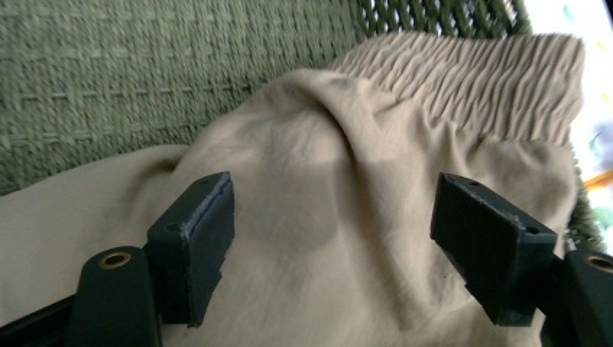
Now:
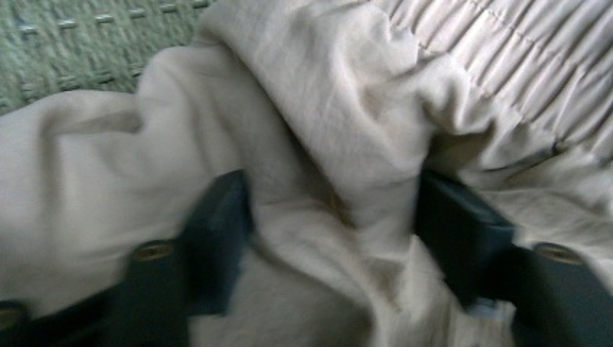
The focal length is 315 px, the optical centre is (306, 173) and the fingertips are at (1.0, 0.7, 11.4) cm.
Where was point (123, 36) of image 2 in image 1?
[176, 102]
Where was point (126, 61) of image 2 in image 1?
[175, 117]
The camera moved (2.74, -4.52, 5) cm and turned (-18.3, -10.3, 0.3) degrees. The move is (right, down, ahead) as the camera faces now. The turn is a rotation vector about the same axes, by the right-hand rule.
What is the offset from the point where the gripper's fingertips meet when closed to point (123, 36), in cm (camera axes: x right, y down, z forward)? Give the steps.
Same point in image 1: (176, 102)
Lens distortion: small
Without the rotation = (176, 102) rotated by (18.3, 10.3, -0.3) degrees = (226, -7)
Parallax in x = 226 - 123 = 103 px
Pixels from centre = 226 - 306 = -80 px
Depth = (focal length * move right - pixels from centre * move ahead) / parallax = (315 * 2.74 - (-80) * 5) / 103 = (863.1 - (-400)) / 103 = 1263.1 / 103 = 12.3 cm
Right of the camera = (x - centre x) * depth / focal length = (123 - 306) * 12.3 / 315 = -7.1 cm
Down from the camera = (y - centre y) * depth / focal length = (36 - 173) * 12.3 / 315 = -5.3 cm
From the fingertips = (right, down, depth) - fingertips = (-7.1, -5.3, 12.3) - (1.0, 0.7, 11.4) = (-8.1, -6.0, 0.9) cm
Between the fingers? no
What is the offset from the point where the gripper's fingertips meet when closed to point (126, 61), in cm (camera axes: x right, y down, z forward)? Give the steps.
Same point in image 1: (175, 117)
Lens distortion: small
Without the rotation = (175, 117) rotated by (18.3, 10.3, -0.3) degrees = (226, 10)
Parallax in x = 226 - 126 = 100 px
Pixels from centre = 226 - 306 = -80 px
Depth = (focal length * move right - pixels from centre * move ahead) / parallax = (315 * 2.74 - (-80) * 5) / 100 = (863.1 - (-400)) / 100 = 1263.1 / 100 = 12.6 cm
Right of the camera = (x - centre x) * depth / focal length = (126 - 306) * 12.6 / 315 = -7.2 cm
Down from the camera = (y - centre y) * depth / focal length = (61 - 173) * 12.6 / 315 = -4.5 cm
From the fingertips = (right, down, depth) - fingertips = (-7.2, -4.5, 12.6) - (1.0, 0.7, 11.4) = (-8.2, -5.2, 1.2) cm
Between the fingers? no
